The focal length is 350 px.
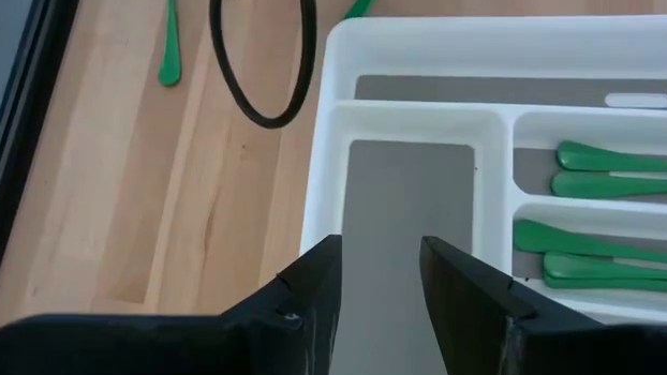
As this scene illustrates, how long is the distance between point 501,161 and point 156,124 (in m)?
0.286

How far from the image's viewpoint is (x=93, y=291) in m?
0.288

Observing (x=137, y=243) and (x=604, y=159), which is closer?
(x=604, y=159)

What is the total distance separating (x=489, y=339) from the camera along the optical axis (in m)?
0.062

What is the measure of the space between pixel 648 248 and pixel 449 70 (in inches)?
7.16

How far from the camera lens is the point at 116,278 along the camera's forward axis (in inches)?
11.33

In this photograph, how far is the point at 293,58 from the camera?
305 mm

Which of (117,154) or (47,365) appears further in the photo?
(117,154)

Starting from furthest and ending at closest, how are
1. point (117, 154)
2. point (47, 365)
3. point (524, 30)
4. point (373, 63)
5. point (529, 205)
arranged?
point (117, 154)
point (373, 63)
point (524, 30)
point (529, 205)
point (47, 365)

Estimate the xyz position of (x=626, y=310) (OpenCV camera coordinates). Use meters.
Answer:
(0.164, 0.069, 0.189)

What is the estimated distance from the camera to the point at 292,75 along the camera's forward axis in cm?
30.2

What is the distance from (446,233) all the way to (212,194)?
7.42 inches

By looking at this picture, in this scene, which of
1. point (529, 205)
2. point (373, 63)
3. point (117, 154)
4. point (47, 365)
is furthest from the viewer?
point (117, 154)

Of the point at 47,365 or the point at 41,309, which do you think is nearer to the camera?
the point at 47,365

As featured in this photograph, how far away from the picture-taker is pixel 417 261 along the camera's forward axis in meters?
0.246

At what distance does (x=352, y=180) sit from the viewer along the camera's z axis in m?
0.267

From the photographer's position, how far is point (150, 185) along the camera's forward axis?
30.2 centimetres

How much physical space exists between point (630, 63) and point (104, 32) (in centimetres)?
45.7

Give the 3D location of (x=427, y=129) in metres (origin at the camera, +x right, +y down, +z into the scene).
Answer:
(0.069, -0.043, 0.255)

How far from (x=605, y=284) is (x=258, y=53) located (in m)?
0.318

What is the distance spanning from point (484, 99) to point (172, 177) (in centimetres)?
26.4

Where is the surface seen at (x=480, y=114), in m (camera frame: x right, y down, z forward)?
(0.096, -0.048, 0.225)

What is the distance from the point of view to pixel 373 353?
23.7 centimetres
